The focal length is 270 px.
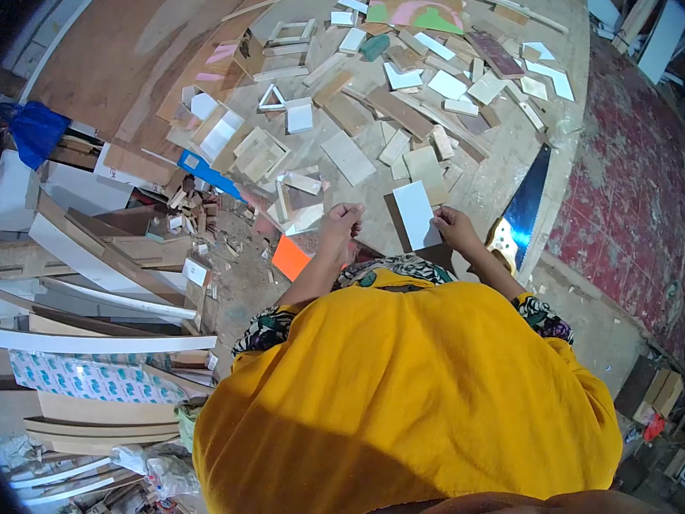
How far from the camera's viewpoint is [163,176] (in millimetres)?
1171

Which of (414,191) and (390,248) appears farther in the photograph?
(390,248)

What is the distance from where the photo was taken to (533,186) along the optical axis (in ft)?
1.70

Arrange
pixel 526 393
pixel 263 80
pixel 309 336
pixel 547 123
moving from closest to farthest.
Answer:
pixel 526 393, pixel 309 336, pixel 547 123, pixel 263 80

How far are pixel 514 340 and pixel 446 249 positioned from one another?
362mm

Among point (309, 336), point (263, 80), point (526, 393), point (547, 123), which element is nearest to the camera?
point (526, 393)

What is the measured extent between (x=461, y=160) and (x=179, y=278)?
160.0 cm

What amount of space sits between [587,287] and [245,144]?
1729 millimetres

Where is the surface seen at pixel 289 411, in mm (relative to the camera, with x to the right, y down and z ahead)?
(-43, 120, 182)

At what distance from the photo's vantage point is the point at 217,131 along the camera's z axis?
0.64m

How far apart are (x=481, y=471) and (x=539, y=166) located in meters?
0.68

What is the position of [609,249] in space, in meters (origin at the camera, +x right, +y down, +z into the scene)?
(1.526, -0.063, 0.959)

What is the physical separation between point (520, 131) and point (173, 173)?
151.6 centimetres

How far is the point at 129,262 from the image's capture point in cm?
119.4

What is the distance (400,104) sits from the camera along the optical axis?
0.55 metres

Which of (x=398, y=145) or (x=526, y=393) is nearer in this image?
(x=526, y=393)

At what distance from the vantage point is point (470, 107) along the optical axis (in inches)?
20.91

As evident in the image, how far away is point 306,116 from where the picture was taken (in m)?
0.59

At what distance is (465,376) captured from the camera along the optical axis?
181mm

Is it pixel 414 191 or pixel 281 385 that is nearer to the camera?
pixel 281 385

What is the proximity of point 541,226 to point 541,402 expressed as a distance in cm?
52.5

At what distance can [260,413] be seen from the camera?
0.598ft

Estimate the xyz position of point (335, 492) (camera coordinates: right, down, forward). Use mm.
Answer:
(-8, 151, 122)
